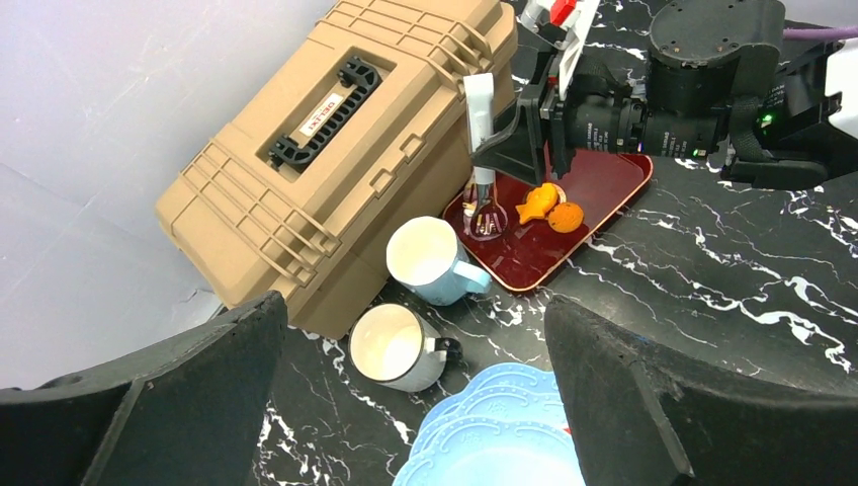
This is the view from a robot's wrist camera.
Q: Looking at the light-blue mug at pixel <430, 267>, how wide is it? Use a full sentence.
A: Measured across, the light-blue mug at pixel <430, 267> comes to 0.075 metres.
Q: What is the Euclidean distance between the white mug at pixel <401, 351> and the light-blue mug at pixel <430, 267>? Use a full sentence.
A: The actual distance between the white mug at pixel <401, 351> and the light-blue mug at pixel <430, 267> is close to 0.094 metres.
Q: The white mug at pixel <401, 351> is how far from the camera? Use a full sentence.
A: In this image, the depth of the white mug at pixel <401, 351> is roughly 0.462 metres.
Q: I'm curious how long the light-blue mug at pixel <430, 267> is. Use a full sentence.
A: At full length, the light-blue mug at pixel <430, 267> measures close to 0.110 metres.
